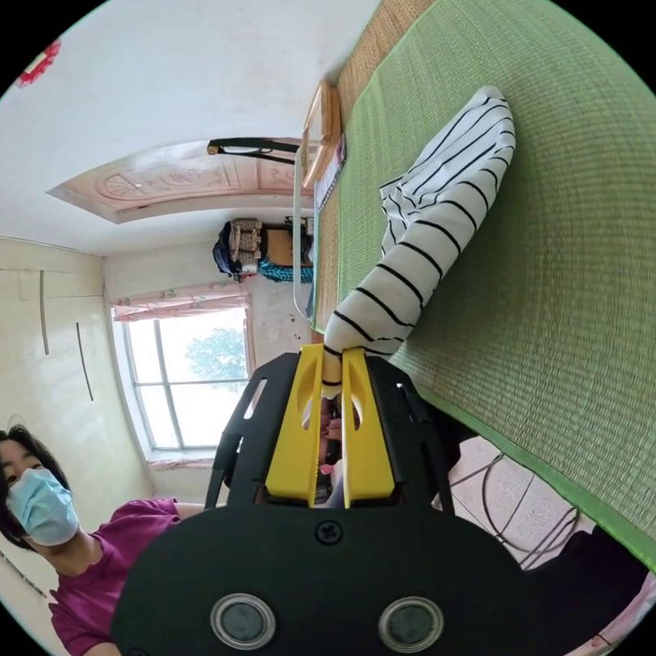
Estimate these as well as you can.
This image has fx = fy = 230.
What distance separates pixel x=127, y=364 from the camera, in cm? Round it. approximately 324 cm
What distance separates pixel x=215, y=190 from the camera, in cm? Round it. approximately 182 cm
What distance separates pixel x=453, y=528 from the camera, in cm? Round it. approximately 4 cm
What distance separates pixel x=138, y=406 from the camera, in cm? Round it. approximately 338 cm
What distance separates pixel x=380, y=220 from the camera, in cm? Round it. approximately 48 cm
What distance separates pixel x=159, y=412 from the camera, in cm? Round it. approximately 352 cm
